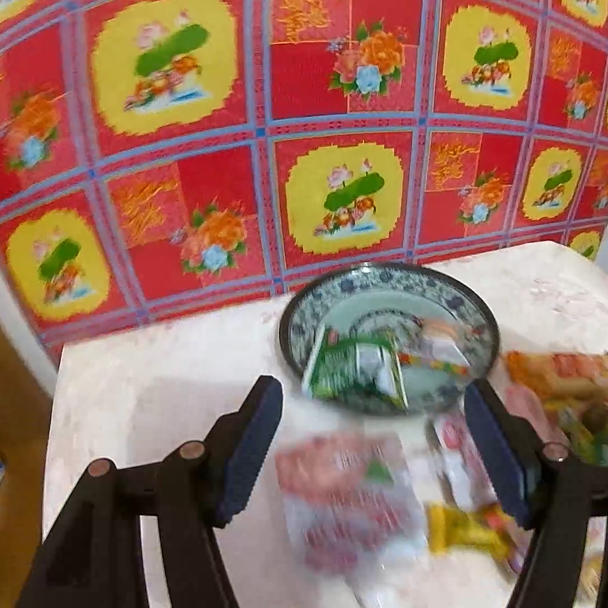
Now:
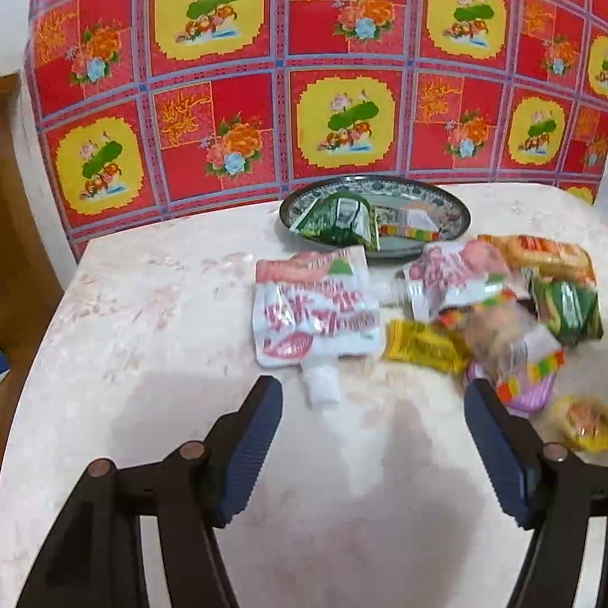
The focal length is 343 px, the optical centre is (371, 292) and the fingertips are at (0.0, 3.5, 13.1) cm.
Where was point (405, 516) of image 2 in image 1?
out of view
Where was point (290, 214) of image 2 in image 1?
[291, 334]
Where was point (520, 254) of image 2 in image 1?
[554, 383]
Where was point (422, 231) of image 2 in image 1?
[450, 364]
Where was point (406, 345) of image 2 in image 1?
[451, 542]
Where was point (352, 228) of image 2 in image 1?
[374, 383]
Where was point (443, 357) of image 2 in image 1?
[487, 544]
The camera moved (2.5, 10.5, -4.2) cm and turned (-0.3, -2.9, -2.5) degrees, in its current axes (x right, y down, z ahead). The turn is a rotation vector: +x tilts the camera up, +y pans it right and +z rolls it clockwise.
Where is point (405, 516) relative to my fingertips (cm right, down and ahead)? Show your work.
In image 1: out of view, so can't triangulate
Depth ≈ 12.1 cm
Right of the camera ≈ 1.4 cm
Down from the camera ≈ 9.4 cm
From the fingertips = (right, down, depth) − fingertips = (1.4, 9.4, 12.1) − (0.0, 3.5, 13.1) = (1.4, 5.9, -1.0) cm
Would closing now pinch that exact spot? no
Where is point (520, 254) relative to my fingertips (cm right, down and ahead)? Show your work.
In image 1: (554, 383)
Lens distortion: too large to triangulate
Depth ≈ 25.8 cm
Right of the camera ≈ 12.1 cm
Down from the camera ≈ -3.1 cm
From the fingertips = (right, down, depth) − fingertips = (12.1, -3.1, 25.8) − (0.0, 3.5, 13.1) = (12.1, -6.6, 12.7) cm
Would closing now pinch that exact spot? no
